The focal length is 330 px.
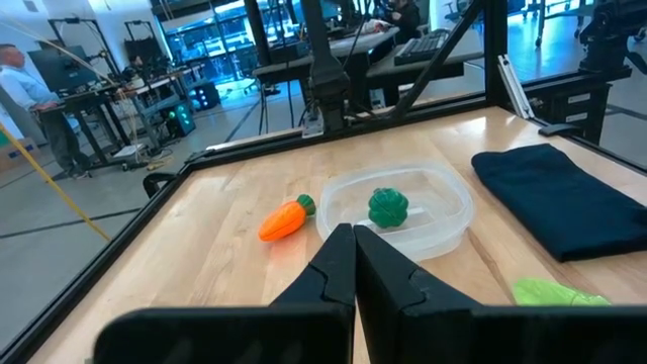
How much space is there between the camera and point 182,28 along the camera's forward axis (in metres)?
4.19

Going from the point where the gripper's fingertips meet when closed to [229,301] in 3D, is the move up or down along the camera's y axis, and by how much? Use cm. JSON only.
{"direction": "down", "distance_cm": 11.1}

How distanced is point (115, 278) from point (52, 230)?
9.499 feet

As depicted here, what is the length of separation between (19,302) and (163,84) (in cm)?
278.2

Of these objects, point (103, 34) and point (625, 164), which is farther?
point (103, 34)

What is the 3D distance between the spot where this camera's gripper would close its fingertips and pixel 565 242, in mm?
297

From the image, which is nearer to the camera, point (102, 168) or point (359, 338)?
point (359, 338)

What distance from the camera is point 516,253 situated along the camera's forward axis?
330 mm

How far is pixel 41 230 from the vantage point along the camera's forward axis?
8.713ft

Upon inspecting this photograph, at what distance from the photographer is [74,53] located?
3.54 m

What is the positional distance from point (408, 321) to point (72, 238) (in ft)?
9.89

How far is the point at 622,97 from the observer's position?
243.6 centimetres

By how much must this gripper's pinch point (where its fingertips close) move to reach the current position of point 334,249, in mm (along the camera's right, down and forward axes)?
(-8, -2, -23)

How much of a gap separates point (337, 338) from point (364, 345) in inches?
10.73

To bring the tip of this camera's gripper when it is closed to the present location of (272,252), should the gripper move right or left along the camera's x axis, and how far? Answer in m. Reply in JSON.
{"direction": "left", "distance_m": 0.080}

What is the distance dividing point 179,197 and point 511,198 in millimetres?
594

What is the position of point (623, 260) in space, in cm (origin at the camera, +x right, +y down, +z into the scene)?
(27.0, 6.8, 29.4)

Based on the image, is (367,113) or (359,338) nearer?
(359,338)

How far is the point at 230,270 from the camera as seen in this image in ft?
1.36

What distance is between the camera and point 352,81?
107.1cm

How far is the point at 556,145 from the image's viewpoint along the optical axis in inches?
19.92

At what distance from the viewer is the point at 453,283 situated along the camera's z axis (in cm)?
31.5

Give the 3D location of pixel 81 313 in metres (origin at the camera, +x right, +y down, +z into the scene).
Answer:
(-0.305, 0.161, 0.404)

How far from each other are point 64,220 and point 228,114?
2.29 meters

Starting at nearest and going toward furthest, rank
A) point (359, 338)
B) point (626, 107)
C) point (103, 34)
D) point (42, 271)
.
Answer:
point (359, 338), point (42, 271), point (626, 107), point (103, 34)

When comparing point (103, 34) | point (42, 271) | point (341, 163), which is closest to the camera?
point (341, 163)

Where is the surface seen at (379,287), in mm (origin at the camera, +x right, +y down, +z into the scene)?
(12, 23, 73)
